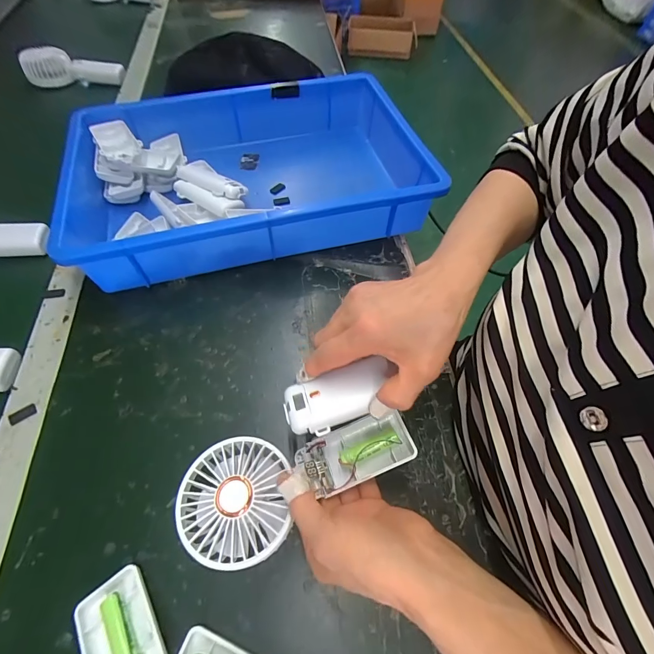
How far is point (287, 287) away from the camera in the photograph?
0.417 meters

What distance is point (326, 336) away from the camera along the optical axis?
260mm

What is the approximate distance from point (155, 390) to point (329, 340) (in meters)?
0.198

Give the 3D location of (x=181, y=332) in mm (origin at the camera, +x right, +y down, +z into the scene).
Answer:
(-159, 6, 381)

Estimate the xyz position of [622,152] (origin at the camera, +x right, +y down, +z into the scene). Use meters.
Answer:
(0.158, -0.094, 0.187)

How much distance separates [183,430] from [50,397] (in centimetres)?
14.1

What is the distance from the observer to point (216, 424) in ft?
1.068

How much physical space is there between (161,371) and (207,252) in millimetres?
136

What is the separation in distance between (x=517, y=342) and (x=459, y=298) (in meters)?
0.047

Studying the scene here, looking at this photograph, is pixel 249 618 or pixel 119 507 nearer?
pixel 249 618

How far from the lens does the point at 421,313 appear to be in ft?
0.756

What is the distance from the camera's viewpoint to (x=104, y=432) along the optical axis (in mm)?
318

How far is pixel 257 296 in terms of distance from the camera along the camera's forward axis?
0.411 meters

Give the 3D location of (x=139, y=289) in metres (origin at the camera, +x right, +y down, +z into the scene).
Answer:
(-0.222, -0.045, 0.414)

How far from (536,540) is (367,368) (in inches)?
5.66

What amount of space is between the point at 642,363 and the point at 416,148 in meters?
0.370

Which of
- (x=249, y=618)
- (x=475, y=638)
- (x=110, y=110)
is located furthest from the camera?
(x=110, y=110)

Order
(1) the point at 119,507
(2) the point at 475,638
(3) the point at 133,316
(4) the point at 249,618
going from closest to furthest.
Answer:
(2) the point at 475,638, (4) the point at 249,618, (1) the point at 119,507, (3) the point at 133,316

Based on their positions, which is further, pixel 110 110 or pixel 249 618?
pixel 110 110

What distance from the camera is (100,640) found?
0.234 meters

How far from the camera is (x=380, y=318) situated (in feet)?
0.755

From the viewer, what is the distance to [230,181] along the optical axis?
461mm

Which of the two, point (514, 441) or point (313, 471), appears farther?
point (313, 471)
